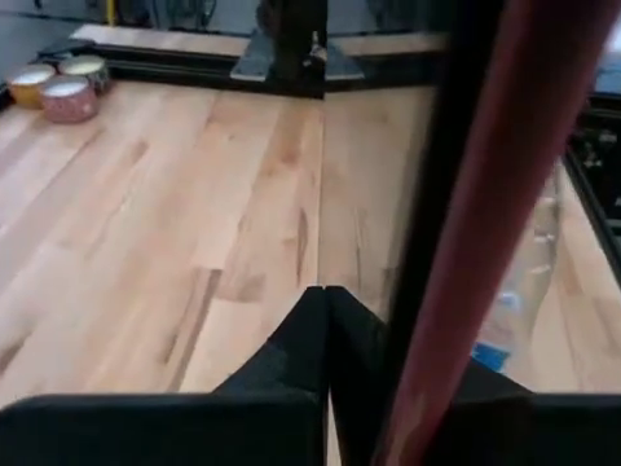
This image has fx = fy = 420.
> How far back from the lens is point (487, 154) in inches? Number only.
1.7
> Report the depth value at point (547, 383). (in inches) Number only.
12.6
> When you look at this photo, can you tell me which of the two, point (313, 342) or point (159, 137), is positioned farther away from the camera that took it?
point (159, 137)
> What's the depth to point (286, 184) in inches? Number only.
18.7
> Find the real distance, not the image one, between point (313, 342) and point (159, 137). (in inches) Number only.
20.1
> Report the depth value at point (232, 174). (in inches) Number only.
18.9
> Less than 10 inches from the camera: is that where point (78, 144) is? (yes/no)
no
> Please determine how far apart point (487, 154) and point (78, 144) are. (in inches) Number only.
22.2
